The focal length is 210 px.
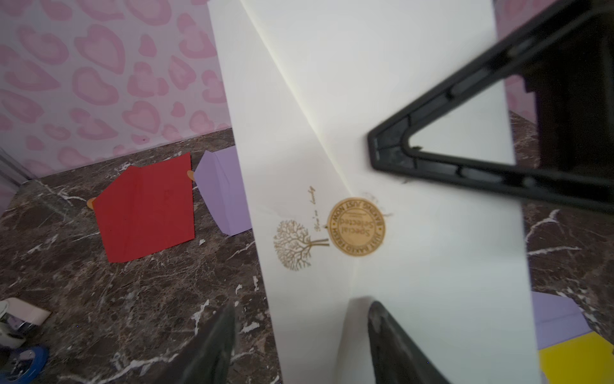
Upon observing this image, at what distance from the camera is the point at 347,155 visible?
3.70 inches

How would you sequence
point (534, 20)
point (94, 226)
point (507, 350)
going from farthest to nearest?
1. point (94, 226)
2. point (507, 350)
3. point (534, 20)

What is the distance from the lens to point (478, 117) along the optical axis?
79 mm

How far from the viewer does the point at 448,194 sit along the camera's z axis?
0.276ft

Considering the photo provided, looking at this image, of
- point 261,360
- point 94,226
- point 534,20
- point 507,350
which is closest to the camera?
point 534,20

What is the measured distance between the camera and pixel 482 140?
0.257 ft

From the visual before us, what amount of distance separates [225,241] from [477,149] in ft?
1.12

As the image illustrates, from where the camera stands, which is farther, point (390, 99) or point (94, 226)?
point (94, 226)

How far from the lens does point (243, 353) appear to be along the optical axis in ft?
0.85

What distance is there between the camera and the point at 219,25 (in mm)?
98

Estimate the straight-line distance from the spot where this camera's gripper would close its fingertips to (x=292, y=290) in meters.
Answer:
0.01

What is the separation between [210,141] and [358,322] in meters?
0.51

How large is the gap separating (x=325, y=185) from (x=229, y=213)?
318 millimetres

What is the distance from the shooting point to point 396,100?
8.6 centimetres

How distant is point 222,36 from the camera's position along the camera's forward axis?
0.10 m

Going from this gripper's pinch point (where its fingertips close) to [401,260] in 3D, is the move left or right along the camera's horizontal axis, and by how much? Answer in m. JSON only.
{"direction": "right", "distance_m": 0.041}

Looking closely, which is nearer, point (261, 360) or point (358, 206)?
point (358, 206)

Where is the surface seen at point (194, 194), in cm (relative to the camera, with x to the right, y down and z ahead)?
(-20.3, 0.5, 41.4)

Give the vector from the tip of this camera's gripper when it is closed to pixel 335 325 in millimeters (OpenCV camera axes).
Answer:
(16, 5, 0)

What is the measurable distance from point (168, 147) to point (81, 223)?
20.8cm

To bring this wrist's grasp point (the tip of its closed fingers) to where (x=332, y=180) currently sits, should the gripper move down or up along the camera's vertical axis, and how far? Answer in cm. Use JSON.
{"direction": "up", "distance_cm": 5.5}

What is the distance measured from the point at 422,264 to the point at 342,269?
32 mm

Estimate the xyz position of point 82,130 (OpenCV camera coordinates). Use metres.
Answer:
(-0.472, -0.124, 0.464)

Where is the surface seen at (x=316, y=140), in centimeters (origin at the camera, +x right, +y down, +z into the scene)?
(0.7, -2.2, 9.6)

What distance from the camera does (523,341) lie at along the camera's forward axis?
3.29 inches

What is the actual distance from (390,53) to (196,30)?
47.7cm

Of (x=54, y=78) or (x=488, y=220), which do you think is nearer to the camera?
(x=488, y=220)
